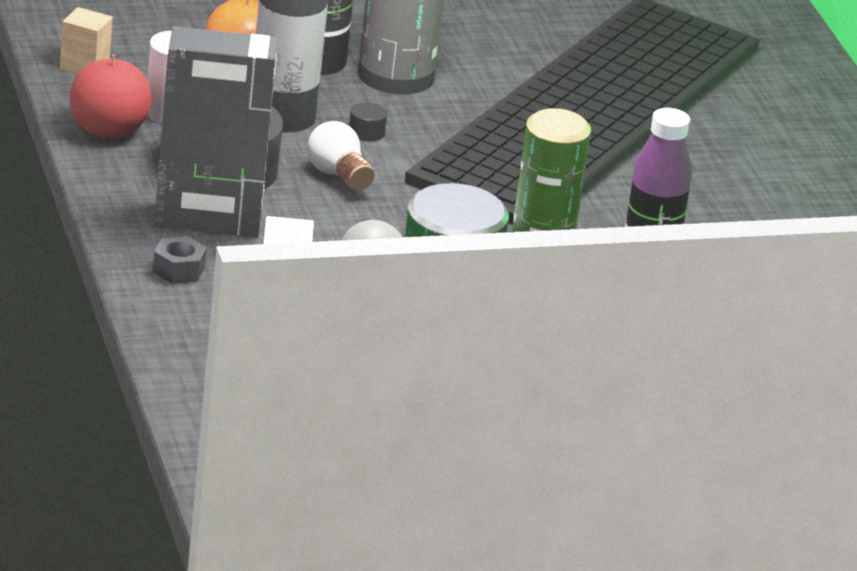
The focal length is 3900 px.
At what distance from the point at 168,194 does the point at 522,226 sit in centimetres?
29.6

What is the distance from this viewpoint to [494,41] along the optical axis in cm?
360.9

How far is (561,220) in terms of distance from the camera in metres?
3.233

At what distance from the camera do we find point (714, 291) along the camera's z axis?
110.52 inches

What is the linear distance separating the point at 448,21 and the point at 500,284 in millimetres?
913

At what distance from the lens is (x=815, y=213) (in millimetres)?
3398

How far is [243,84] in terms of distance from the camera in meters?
3.188

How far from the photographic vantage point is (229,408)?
108.29 inches

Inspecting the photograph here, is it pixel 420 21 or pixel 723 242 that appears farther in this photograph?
pixel 420 21

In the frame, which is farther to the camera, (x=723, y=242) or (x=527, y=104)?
(x=527, y=104)

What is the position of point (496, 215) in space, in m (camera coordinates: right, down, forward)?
(0.057, -0.059, 3.268)

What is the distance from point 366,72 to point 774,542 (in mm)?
750

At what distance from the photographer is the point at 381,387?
2.776m

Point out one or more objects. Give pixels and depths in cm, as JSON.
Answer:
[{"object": "bulb", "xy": [339, 154], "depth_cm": 333.2}, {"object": "box", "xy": [215, 131], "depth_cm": 321.2}]

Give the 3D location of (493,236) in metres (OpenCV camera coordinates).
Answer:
(0.046, -0.034, 2.751)

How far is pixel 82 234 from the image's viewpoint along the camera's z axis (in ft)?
10.629

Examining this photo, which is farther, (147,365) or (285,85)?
(285,85)

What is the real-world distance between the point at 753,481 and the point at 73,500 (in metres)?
1.319
